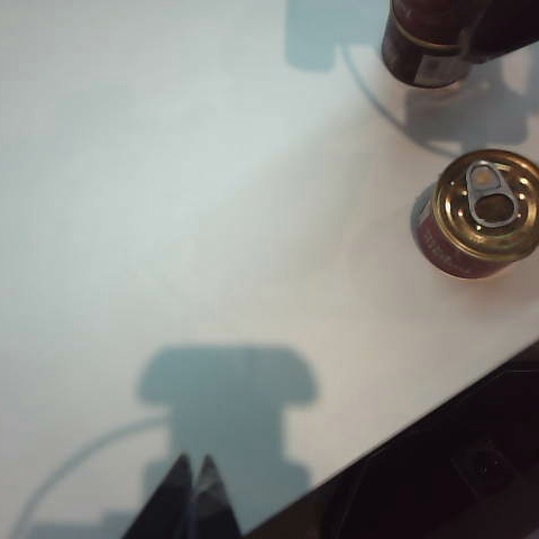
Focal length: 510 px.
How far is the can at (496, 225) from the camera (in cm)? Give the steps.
Physical size ≈ 5.1 cm
Endpoints: (444, 173), (526, 255)
Size in pixels = sqrt((526 - 444)^2 + (255 - 173)^2) = 116 px
Depth = focal length * physical size / size in pixels = 510 * 5.1 / 116 = 22.4 cm
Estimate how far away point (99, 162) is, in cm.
29.8
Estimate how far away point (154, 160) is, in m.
0.29
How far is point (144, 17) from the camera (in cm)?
32.0
